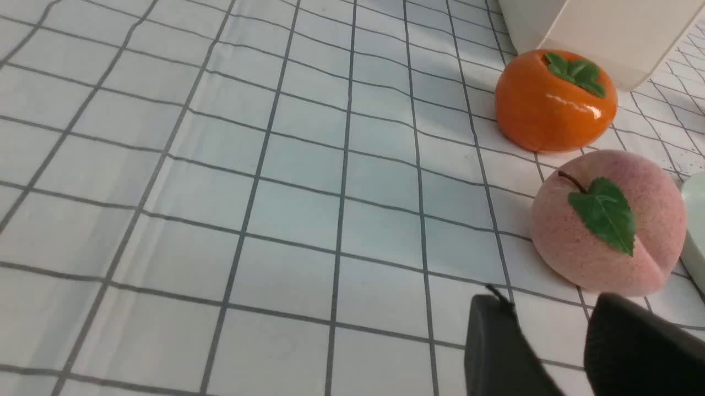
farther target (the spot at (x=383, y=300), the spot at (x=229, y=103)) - The spot at (x=229, y=103).
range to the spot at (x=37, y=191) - 8.7 inches.
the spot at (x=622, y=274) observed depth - 10.0 inches.
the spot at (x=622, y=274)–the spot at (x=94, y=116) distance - 11.2 inches.
